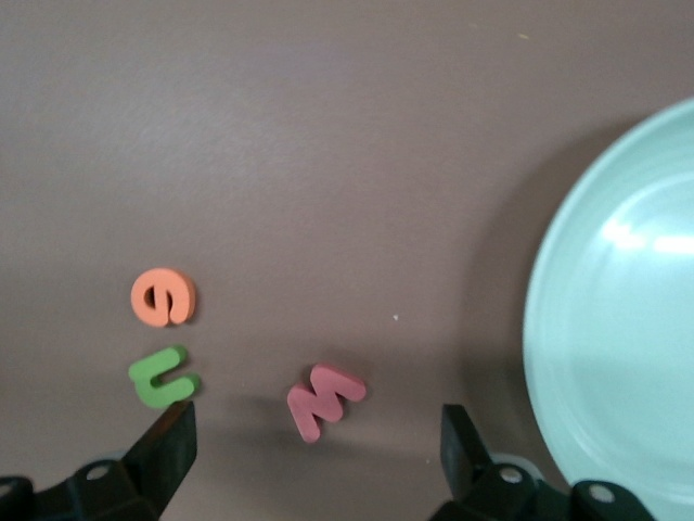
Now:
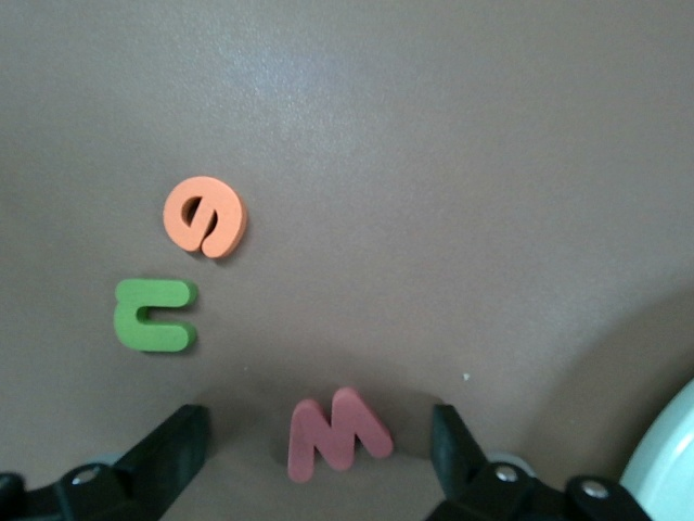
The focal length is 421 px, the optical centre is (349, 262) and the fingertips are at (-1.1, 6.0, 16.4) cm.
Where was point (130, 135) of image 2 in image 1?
[86, 265]
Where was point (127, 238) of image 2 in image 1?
[119, 336]
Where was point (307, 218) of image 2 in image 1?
[234, 262]
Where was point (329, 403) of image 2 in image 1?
[309, 380]
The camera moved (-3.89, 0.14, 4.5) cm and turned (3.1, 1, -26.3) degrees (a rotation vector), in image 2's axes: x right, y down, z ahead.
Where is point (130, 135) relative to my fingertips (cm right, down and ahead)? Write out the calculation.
In image 1: (86, 265)
Lens distortion: small
Without the rotation = (86, 265) rotated by (-3.1, -1, 26.3) degrees = (98, 168)
Shift in y = 168 - 135 = 33 px
Pixels from centre = 168 - 262 = -94 px
Depth = (focal length × move down - pixels from centre × move ahead) / shift = (421 × 0.14 - (-94) × 4.5) / 33 = (58.94 - (-423)) / 33 = 481.94 / 33 = 14.6 cm
Right of the camera = (x - centre x) × depth / focal length = (130 - 349) × 14.6 / 421 = -7.6 cm
Down from the camera = (y - centre y) × depth / focal length = (135 - 262) × 14.6 / 421 = -4.4 cm
From the fingertips = (right, down, depth) - fingertips = (-7.6, -4.4, 14.6) - (-1.1, 6.0, 16.4) = (-6.5, -10.4, -1.8) cm
Between the fingers? no
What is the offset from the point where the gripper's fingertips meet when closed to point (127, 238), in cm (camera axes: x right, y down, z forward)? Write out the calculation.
In image 1: (119, 336)
Lens distortion: small
Without the rotation = (119, 336) rotated by (-3.1, -1, 26.3) degrees = (94, 246)
Shift in x = 94 - 127 = -33 px
Pixels from centre = 94 - 349 = -255 px
Depth = (focal length × move right - pixels from centre × move ahead) / shift = (421 × (-3.89) - (-255) × 4.5) / (-33) = (-1637.69 - (-1147.5)) / (-33) = -490.19 / (-33) = 14.9 cm
Right of the camera = (x - centre x) × depth / focal length = (127 - 349) × 14.9 / 421 = -7.9 cm
Down from the camera = (y - centre y) × depth / focal length = (238 - 262) × 14.9 / 421 = -0.8 cm
From the fingertips = (right, down, depth) - fingertips = (-7.9, -0.8, 14.9) - (-1.1, 6.0, 16.4) = (-6.8, -6.8, -1.5) cm
Between the fingers? no
